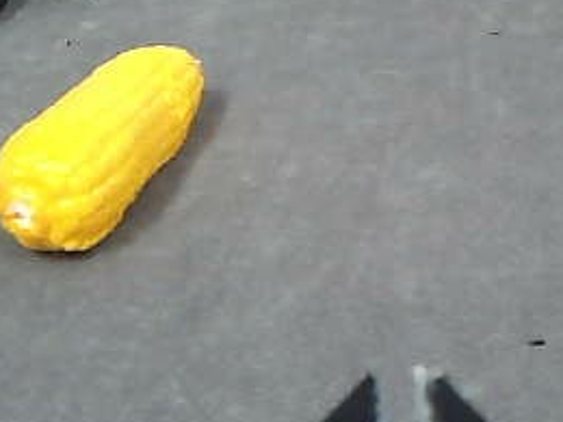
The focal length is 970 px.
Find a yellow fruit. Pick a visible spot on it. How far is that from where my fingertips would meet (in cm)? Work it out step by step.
Where the fingertips would meet: pixel (410, 397), depth ≈ 13.4 cm
Yellow fruit: pixel (74, 167), depth ≈ 34.1 cm
Forward = object depth - fingertip depth = 34.1 - 13.4 = 20.7 cm
Right of the fingertips ≈ -11.7 cm
Down from the fingertips ≈ -4.0 cm
Distance = √(forward² + right² + down²) = √(20.7² + (-11.7)² + (-4.0)²) = 24.1 cm
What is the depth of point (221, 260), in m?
0.352
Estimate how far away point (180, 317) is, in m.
0.327
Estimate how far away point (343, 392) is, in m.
0.296
